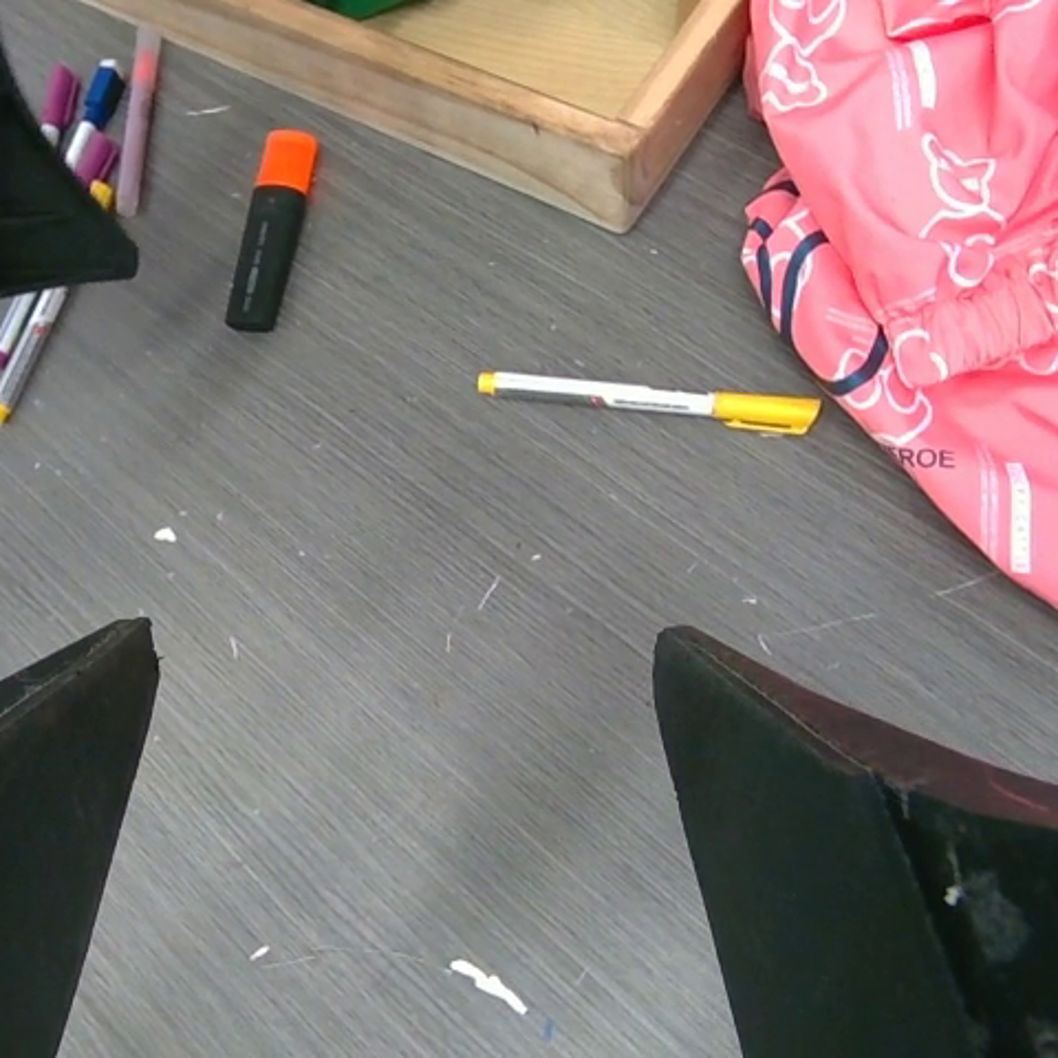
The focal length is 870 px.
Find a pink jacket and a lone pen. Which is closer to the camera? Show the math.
Pink jacket: at (977, 267), depth ≈ 30.8 cm
Lone pen: at (646, 400), depth ≈ 36.6 cm
Comparison: 30.8 < 36.6
Closer to the camera: pink jacket
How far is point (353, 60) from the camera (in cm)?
40.1
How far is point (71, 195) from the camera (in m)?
0.298
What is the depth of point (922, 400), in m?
0.321
